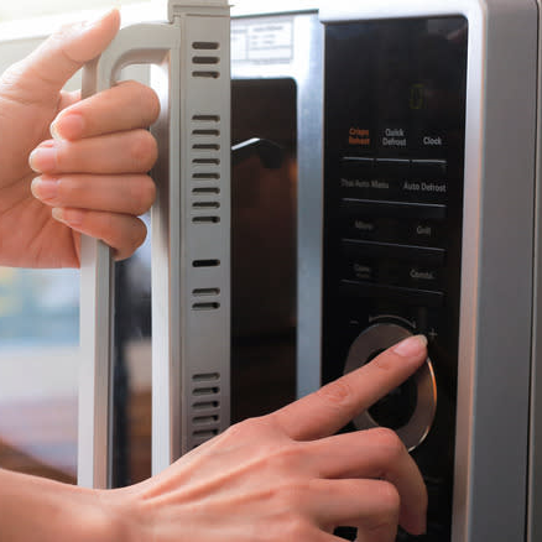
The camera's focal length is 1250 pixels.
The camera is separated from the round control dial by 51cm.
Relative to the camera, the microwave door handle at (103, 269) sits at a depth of 50cm.
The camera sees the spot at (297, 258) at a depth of 54cm.
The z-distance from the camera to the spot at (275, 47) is 54cm.
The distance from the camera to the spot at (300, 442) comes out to 48cm.
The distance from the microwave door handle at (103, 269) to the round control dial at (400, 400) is 13cm.
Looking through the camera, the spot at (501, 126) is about 46cm away.
